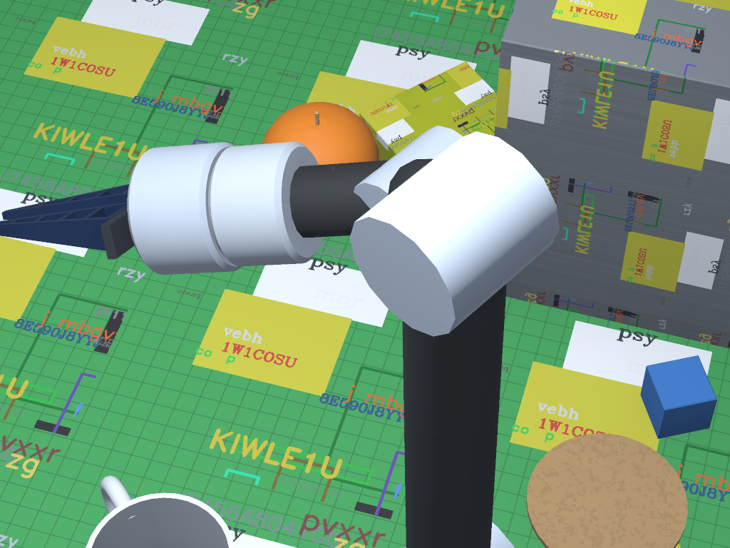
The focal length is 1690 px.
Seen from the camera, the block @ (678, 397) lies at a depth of one hundred centimetres.
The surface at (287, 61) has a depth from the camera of one hundred twenty-two centimetres.
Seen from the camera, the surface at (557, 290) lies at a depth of one hundred six centimetres.
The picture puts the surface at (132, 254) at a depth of one hundred eleven centimetres.
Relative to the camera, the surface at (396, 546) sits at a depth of ninety-eight centimetres.
